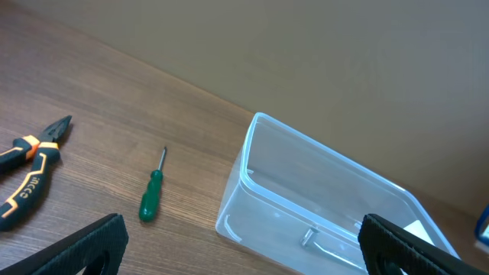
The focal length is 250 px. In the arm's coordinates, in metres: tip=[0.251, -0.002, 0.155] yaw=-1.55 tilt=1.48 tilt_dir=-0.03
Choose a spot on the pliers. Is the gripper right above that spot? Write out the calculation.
Pliers: pixel (34, 147)
Where the gripper would land: below the picture
Offset right in the picture ≈ -0.165 m
Offset up in the picture ≈ 0.149 m
Picture right, in the arm's axes = (cos(yaw), sin(yaw)) = (cos(-1.55), sin(-1.55)) = (0.021, -1.000)
Picture up, in the arm's axes = (-sin(yaw), cos(yaw)) = (1.000, 0.021)
Move = offset right × picture right + offset up × picture up = -0.165 × (0.021, -1.000) + 0.149 × (1.000, 0.021) = (0.146, 0.168) m
New position = tip + move = (0.251, -0.002) + (0.146, 0.168) = (0.397, 0.166) m
Distance to move = √(0.146² + 0.168²) = 0.223 m
Lined up (within 0.02 m)? 0.223 ≥ 0.02, so no
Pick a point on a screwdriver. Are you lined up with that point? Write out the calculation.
Screwdriver: pixel (150, 202)
Where the gripper would land: below the picture
Offset right in the picture ≈ -0.035 m
Offset up in the picture ≈ 0.131 m
Picture right, in the arm's axes = (cos(yaw), sin(yaw)) = (cos(-1.55), sin(-1.55)) = (0.021, -1.000)
Picture up, in the arm's axes = (-sin(yaw), cos(yaw)) = (1.000, 0.021)
Move = offset right × picture right + offset up × picture up = -0.035 × (0.021, -1.000) + 0.131 × (1.000, 0.021) = (0.130, 0.038) m
New position = tip + move = (0.251, -0.002) + (0.130, 0.038) = (0.381, 0.036) m
Distance to move = √(0.130² + 0.038²) = 0.135 m
Lined up (within 0.02 m)? 0.135 ≥ 0.02, so no
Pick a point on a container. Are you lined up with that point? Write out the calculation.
Container: pixel (301, 195)
Where the gripper would land: below the picture
Offset right in the picture ≈ 0.198 m
Offset up in the picture ≈ 0.257 m
Picture right, in the arm's axes = (cos(yaw), sin(yaw)) = (cos(-1.55), sin(-1.55)) = (0.021, -1.000)
Picture up, in the arm's axes = (-sin(yaw), cos(yaw)) = (1.000, 0.021)
Move = offset right × picture right + offset up × picture up = 0.198 × (0.021, -1.000) + 0.257 × (1.000, 0.021) = (0.261, -0.193) m
New position = tip + move = (0.251, -0.002) + (0.261, -0.193) = (0.512, -0.195) m
Distance to move = √(0.261² + (-0.193)²) = 0.325 m
Lined up (within 0.02 m)? 0.325 ≥ 0.02, so no
